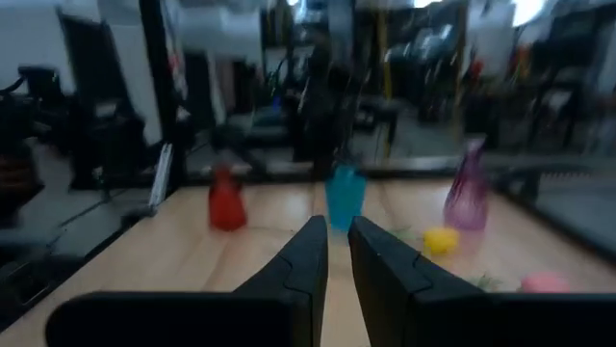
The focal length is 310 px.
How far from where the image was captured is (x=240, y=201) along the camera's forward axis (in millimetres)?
552

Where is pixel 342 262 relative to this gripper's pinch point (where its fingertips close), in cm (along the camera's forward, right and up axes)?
(31.8, 3.2, -10.2)

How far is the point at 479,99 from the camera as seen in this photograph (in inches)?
165.33

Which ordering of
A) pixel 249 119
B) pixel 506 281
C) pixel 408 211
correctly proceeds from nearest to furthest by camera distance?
pixel 506 281
pixel 408 211
pixel 249 119

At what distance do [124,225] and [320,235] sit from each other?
0.601 metres

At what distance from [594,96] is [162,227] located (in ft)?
16.611

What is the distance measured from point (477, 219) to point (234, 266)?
0.386 m

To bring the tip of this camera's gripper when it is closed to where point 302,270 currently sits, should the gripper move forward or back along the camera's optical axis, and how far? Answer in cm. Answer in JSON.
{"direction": "back", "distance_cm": 4.3}

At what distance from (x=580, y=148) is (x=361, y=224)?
5.225m

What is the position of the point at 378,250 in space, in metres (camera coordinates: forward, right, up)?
(0.078, 0.017, -0.019)

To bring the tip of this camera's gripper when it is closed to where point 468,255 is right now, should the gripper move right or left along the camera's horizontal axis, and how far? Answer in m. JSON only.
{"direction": "right", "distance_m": 0.208}

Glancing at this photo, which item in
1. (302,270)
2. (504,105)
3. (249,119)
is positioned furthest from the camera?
(504,105)

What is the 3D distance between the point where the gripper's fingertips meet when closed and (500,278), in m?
0.368

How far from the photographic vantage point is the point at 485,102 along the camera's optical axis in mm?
4196

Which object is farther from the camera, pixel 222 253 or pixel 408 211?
pixel 408 211

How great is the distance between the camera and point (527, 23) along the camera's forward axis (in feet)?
12.743

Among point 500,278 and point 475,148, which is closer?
point 500,278

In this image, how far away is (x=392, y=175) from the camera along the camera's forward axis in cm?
76.3

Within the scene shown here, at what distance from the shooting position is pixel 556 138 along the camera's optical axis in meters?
4.047

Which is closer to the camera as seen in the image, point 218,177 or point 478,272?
point 478,272

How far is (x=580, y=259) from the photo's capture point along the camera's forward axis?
16.16 inches

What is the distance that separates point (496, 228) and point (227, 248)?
1.406 feet

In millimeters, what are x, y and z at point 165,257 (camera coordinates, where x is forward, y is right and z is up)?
(456, -215, -122)

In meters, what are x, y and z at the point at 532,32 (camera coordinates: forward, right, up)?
(3.890, 2.795, 1.794)

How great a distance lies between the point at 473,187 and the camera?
1.629 ft

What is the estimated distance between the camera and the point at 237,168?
823 mm

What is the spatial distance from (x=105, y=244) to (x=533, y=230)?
2.255ft
